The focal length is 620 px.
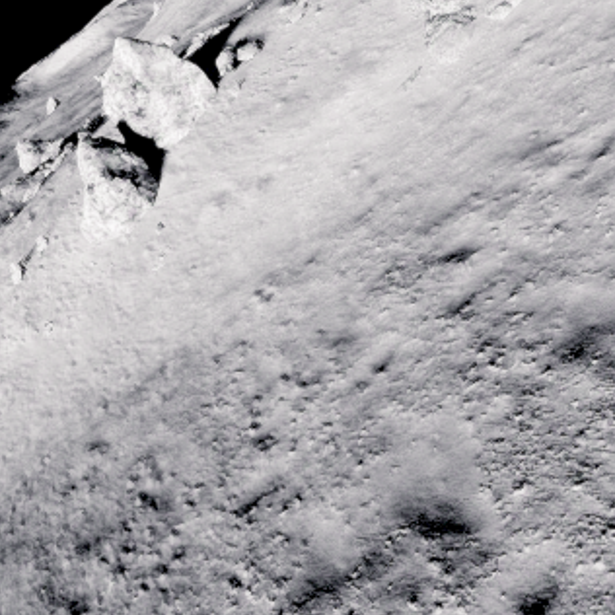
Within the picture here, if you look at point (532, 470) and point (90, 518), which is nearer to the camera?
point (532, 470)

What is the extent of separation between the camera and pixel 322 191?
551 inches

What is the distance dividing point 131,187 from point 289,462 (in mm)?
12243

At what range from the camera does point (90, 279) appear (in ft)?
62.7

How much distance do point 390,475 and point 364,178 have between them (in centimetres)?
734

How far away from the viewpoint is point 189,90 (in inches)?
785

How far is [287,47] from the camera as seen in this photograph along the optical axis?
18700mm

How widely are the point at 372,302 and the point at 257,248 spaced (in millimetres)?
5125

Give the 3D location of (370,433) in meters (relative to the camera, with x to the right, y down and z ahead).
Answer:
(0.84, 1.63, 8.25)

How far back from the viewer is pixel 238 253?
14946 millimetres

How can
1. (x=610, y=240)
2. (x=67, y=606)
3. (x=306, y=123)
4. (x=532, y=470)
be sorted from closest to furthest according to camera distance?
(x=532, y=470) < (x=610, y=240) < (x=67, y=606) < (x=306, y=123)

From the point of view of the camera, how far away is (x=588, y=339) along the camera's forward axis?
6.58 m

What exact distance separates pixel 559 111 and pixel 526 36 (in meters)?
2.91

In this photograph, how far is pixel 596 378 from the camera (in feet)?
20.4

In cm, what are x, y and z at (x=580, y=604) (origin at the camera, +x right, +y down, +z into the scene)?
(219, 236, 502)

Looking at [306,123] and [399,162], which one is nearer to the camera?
[399,162]

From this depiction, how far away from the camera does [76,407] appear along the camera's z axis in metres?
15.6

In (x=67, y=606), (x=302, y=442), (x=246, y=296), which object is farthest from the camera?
(x=246, y=296)

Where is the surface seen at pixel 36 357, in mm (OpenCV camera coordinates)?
(-8082, 1430, 18838)

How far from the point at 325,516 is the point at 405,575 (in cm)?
162

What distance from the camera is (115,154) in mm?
19042

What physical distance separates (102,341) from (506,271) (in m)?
12.0
